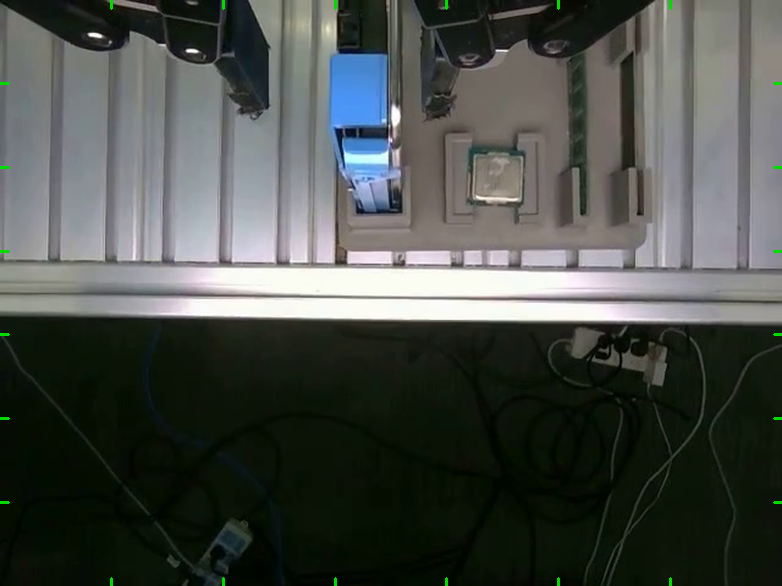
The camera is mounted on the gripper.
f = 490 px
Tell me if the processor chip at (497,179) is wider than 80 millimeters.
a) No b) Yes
a
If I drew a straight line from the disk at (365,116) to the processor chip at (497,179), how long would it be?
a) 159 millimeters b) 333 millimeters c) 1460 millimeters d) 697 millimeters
a
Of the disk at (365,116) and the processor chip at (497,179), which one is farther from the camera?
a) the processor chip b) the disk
a
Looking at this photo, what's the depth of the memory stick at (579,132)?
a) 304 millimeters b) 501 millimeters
a
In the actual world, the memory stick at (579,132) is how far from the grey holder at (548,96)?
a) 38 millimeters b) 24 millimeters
a
